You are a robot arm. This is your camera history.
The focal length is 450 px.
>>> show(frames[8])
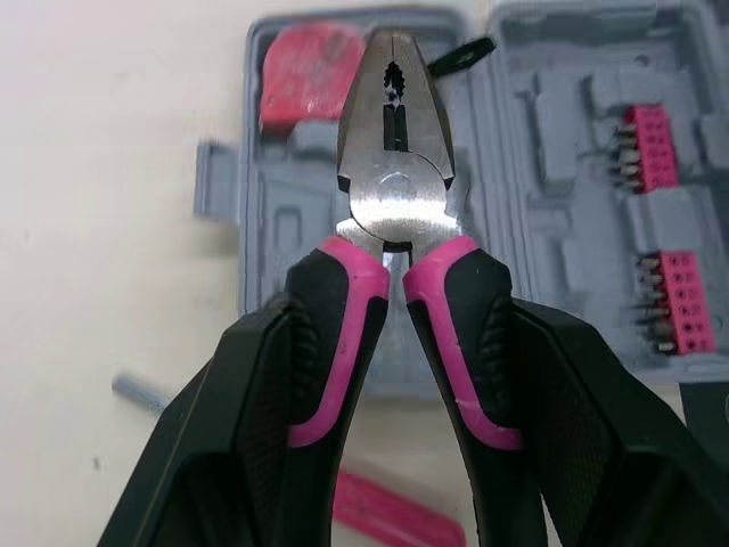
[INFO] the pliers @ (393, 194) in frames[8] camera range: 10.3 centimetres.
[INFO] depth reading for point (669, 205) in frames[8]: 21.1 centimetres.
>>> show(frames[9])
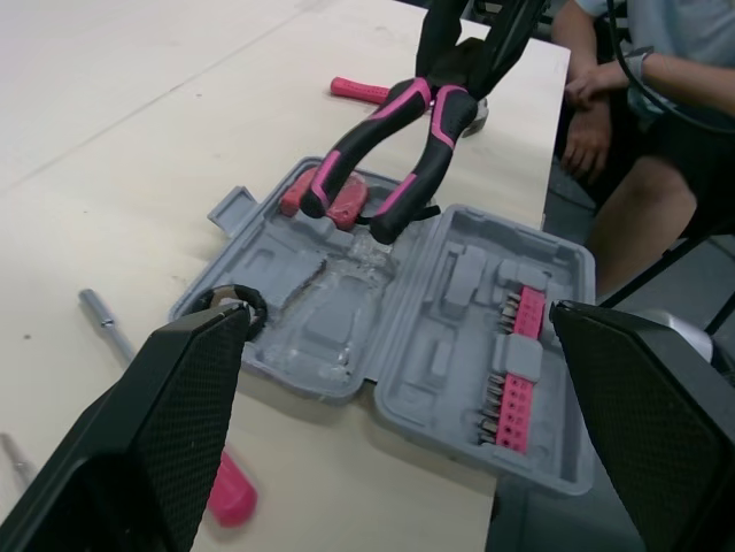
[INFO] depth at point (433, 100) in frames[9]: 24.7 centimetres.
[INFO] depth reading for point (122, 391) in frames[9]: 6.3 centimetres.
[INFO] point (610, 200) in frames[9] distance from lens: 89.4 centimetres.
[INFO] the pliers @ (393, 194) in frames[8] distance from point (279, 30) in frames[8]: 19.6 centimetres.
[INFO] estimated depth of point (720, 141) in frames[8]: 22.0 centimetres.
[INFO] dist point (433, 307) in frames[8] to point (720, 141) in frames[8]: 22.3 centimetres.
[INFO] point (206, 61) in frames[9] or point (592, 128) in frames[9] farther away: Point (592, 128) in frames[9].
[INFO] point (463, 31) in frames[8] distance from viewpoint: 24.4 centimetres.
